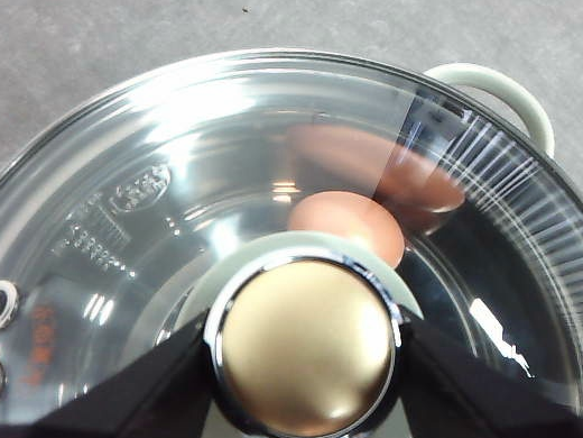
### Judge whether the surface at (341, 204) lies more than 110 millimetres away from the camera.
Yes.

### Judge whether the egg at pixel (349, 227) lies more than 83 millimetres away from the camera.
Yes.

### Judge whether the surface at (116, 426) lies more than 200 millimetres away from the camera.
No.

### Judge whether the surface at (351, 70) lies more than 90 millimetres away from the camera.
Yes.

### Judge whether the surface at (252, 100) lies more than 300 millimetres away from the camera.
No.

